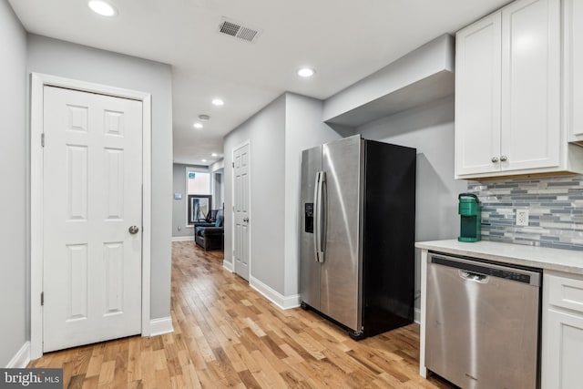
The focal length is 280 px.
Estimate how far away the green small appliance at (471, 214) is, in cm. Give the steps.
Edge pixels: (469, 192), (469, 242)
Real span ≈ 40.0 cm
Apparent span = 242 − 192 = 50 px
Depth = focal length × real span / apparent span = 280 × 40.0 / 50 = 224.0 cm
